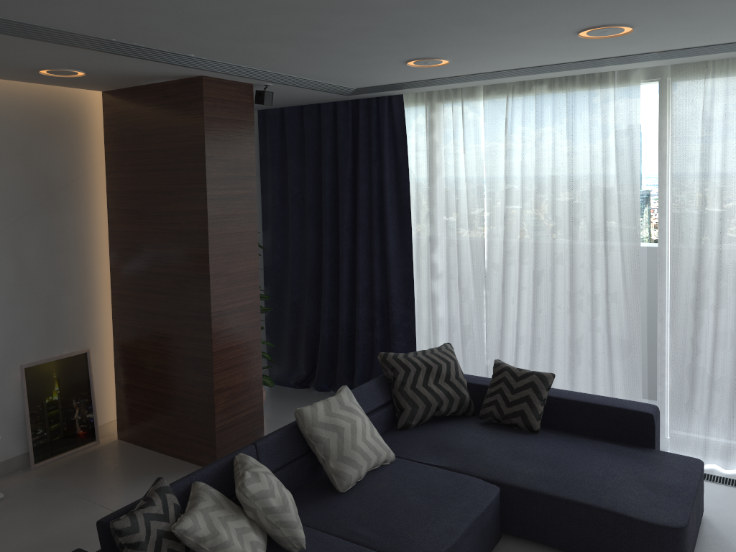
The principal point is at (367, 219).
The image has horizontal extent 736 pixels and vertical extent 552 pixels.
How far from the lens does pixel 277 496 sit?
2.69m

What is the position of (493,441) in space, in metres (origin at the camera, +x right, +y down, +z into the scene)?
(0.73, 1.29, 3.68)

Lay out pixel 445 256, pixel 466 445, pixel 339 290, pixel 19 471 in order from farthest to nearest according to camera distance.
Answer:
pixel 339 290 → pixel 445 256 → pixel 19 471 → pixel 466 445

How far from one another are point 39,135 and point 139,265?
1.10 meters

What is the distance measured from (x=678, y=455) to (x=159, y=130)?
12.2ft

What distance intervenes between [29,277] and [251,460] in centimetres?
233

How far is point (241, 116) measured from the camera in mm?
4274

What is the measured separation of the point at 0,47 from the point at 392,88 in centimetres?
251

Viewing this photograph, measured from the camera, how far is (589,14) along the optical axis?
2.70m

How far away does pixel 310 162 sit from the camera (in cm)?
559

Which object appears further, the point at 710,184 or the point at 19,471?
the point at 19,471

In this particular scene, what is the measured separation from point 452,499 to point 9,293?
3.08 m

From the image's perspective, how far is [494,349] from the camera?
16.0ft

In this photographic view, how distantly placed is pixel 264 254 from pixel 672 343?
3515 millimetres

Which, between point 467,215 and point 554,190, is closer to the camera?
point 554,190

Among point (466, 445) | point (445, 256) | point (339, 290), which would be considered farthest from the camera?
point (339, 290)

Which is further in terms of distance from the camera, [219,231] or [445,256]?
[445,256]

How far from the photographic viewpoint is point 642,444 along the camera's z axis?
3678 millimetres

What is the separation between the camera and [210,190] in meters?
4.05

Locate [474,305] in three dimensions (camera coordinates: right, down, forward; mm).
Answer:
(824, 672, 4934)

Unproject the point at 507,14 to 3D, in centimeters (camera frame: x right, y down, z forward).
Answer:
(59, -87, 269)

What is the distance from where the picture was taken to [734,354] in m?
3.90

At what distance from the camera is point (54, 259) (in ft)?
14.5
